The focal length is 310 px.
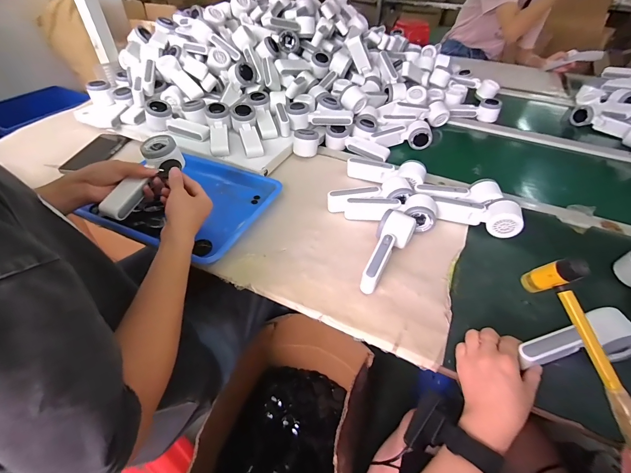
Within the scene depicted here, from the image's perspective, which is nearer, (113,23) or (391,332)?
(391,332)

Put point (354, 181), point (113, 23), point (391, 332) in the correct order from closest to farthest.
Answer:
point (391, 332) < point (354, 181) < point (113, 23)

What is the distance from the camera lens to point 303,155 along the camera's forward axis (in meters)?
0.76

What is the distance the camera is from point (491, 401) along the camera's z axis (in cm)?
35.7

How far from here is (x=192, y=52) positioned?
88.9 centimetres

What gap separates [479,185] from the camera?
0.62 metres

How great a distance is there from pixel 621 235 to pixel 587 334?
16.34 inches

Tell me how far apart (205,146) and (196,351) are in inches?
18.11

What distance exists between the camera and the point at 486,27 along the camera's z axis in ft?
4.49

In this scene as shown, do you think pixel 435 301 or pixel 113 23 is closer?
pixel 435 301

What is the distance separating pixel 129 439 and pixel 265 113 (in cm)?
72.9

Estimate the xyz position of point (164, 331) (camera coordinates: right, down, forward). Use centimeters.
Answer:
(-16.6, 10.4, 34.1)

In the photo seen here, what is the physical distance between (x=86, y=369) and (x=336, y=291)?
32.2 cm

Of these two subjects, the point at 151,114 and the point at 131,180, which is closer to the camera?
the point at 131,180

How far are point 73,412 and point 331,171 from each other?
1.996 feet

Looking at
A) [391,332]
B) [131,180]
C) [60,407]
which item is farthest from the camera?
[131,180]

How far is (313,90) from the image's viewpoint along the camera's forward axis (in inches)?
33.85

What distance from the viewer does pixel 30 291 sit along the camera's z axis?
21.5 cm

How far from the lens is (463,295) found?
1.615 feet

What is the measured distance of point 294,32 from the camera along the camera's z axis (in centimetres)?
91.6

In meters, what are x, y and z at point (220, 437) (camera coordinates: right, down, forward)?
(-0.247, 0.525, 0.812)

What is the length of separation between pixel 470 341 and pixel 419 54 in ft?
3.37

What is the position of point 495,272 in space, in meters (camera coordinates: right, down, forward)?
(0.309, 0.063, 0.535)
